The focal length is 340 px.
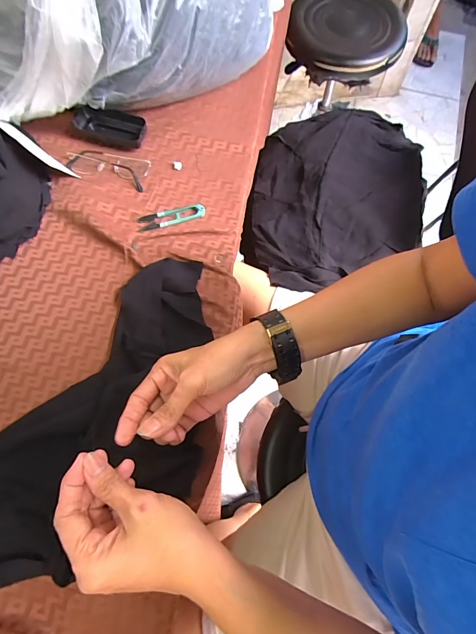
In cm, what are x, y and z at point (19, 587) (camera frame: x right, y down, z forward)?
(-22.5, 27.8, 35.0)

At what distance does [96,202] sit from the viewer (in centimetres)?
48.7

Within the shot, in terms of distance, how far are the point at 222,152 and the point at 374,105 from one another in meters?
1.25

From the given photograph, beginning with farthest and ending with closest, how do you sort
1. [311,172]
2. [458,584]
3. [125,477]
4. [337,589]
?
[311,172]
[337,589]
[125,477]
[458,584]

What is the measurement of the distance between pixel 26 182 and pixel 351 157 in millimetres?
562

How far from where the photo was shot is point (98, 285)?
0.46 m

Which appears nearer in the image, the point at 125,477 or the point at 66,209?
the point at 125,477

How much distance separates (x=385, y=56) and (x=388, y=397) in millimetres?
913

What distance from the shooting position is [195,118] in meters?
0.56

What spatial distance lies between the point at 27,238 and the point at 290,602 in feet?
1.70

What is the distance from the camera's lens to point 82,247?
0.48 m

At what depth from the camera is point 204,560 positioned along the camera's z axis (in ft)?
0.77

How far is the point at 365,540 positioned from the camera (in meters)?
0.33

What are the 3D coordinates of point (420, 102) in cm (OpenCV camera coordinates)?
(75.4, -88.5, 140.0)

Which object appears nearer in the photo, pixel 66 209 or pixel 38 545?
pixel 38 545

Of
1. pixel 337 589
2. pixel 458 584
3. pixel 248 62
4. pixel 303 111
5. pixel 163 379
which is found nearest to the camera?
pixel 458 584

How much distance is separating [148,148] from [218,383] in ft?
1.40

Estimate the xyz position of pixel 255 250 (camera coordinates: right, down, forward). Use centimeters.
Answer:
(3.3, -12.4, 63.8)

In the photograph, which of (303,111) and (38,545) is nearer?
(38,545)

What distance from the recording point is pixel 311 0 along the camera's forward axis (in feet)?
2.98

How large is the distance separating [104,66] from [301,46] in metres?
0.64

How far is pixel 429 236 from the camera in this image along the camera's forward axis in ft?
2.35

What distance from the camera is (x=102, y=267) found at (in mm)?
472
